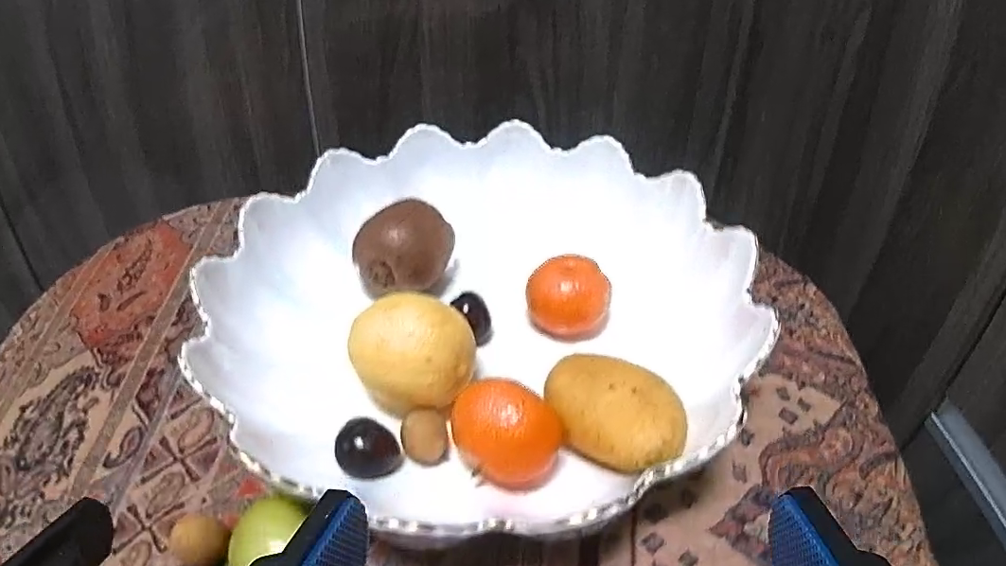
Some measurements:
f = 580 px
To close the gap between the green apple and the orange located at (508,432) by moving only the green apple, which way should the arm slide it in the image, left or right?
right
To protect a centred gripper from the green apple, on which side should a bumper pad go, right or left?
left
